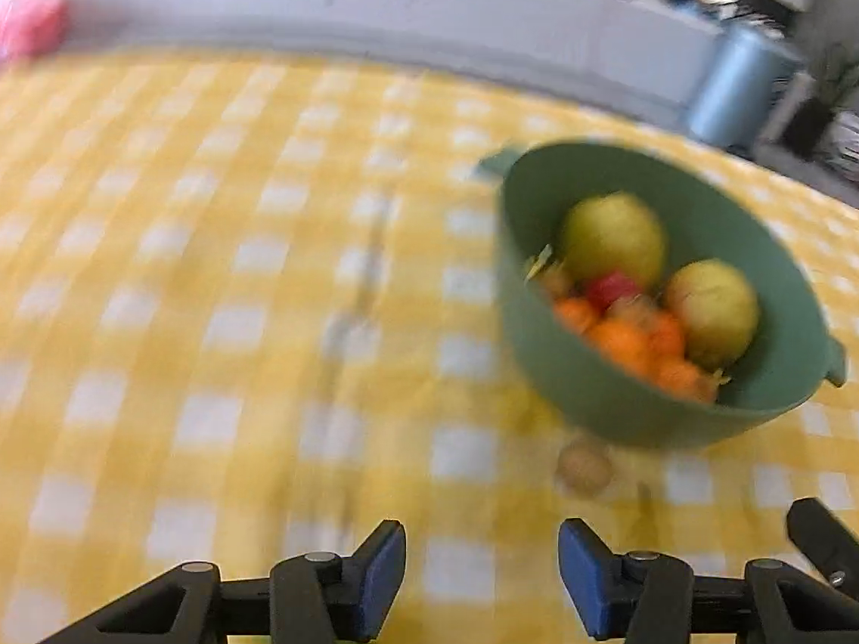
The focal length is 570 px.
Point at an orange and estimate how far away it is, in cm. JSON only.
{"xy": [627, 345], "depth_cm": 23.9}
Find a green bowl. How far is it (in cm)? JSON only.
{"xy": [791, 355], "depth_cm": 28.8}
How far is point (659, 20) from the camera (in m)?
1.336
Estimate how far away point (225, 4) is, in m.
1.207
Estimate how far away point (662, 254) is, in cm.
31.8
